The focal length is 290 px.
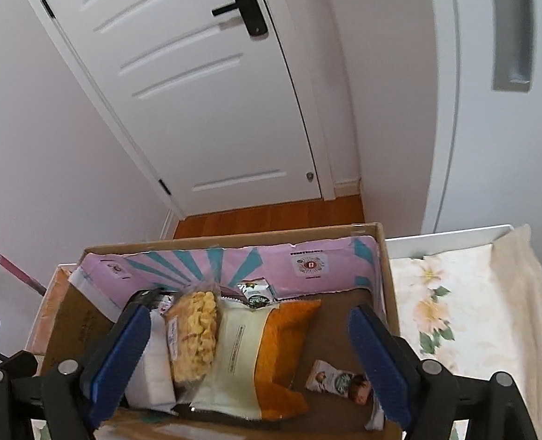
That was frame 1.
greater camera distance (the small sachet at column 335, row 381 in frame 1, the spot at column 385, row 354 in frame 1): The small sachet at column 335, row 381 in frame 1
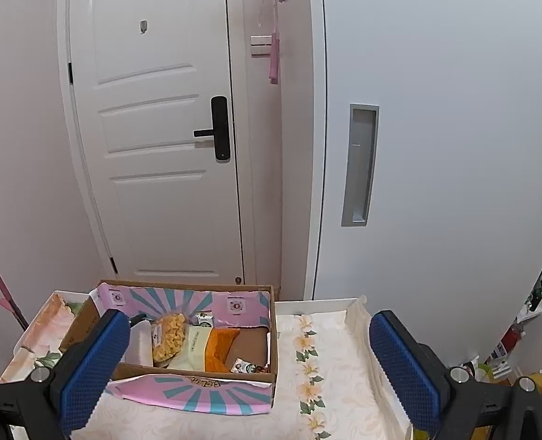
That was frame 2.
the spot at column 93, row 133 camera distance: 110.6 centimeters
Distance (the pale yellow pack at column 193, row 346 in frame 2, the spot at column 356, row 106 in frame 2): 42.4 centimeters
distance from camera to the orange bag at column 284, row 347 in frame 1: 21.4 centimeters
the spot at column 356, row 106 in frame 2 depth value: 37.8 centimeters
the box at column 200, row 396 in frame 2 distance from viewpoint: 31.9 centimeters
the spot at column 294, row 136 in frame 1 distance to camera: 112.4 centimeters
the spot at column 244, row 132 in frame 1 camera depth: 112.7 centimeters
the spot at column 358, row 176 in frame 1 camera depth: 126.9 centimeters
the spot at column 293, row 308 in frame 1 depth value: 24.5 centimeters
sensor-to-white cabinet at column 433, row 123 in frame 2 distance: 38.9 centimeters
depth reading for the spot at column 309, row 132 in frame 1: 110.1 centimeters
